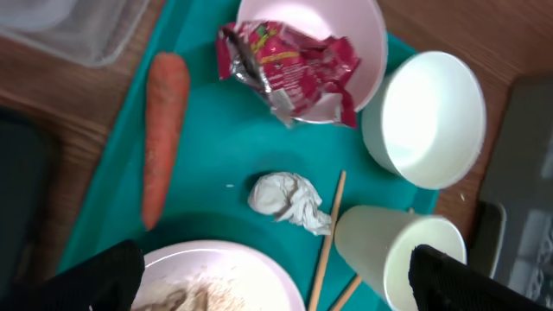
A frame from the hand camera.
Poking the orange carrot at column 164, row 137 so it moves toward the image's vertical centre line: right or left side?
left
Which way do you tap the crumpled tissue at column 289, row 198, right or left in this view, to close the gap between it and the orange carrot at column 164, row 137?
left
